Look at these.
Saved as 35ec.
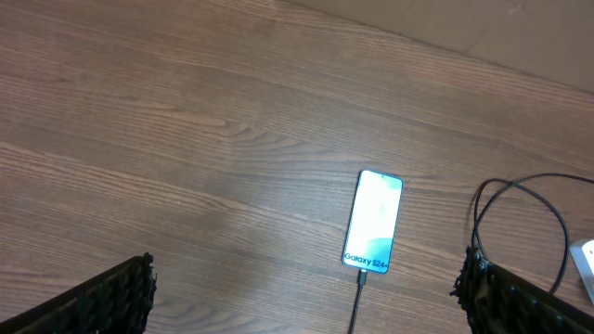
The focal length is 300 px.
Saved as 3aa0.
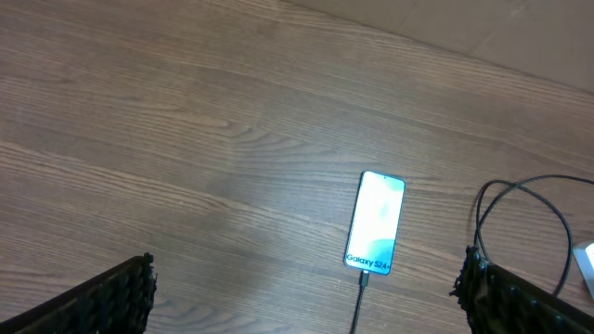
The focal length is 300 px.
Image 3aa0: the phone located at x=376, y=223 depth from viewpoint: 489 mm
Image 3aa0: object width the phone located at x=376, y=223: 74 mm
